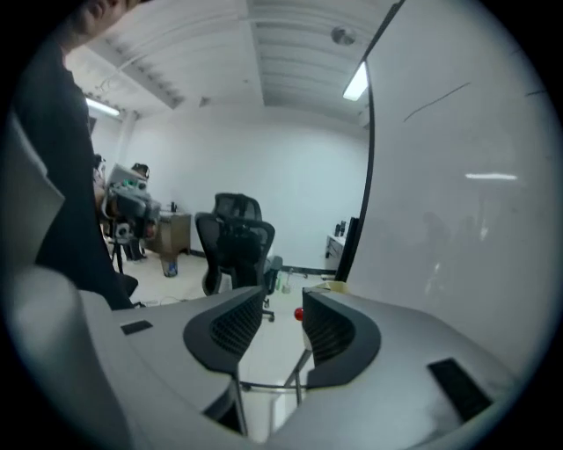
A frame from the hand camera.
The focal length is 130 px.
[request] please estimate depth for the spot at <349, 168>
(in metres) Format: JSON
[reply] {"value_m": 1.776}
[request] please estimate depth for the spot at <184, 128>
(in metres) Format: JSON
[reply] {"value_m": 1.655}
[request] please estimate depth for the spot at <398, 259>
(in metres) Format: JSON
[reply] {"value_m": 0.170}
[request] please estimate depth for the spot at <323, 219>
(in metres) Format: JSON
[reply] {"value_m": 1.848}
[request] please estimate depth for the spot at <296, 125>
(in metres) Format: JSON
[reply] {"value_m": 1.692}
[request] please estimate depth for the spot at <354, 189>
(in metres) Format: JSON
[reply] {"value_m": 1.807}
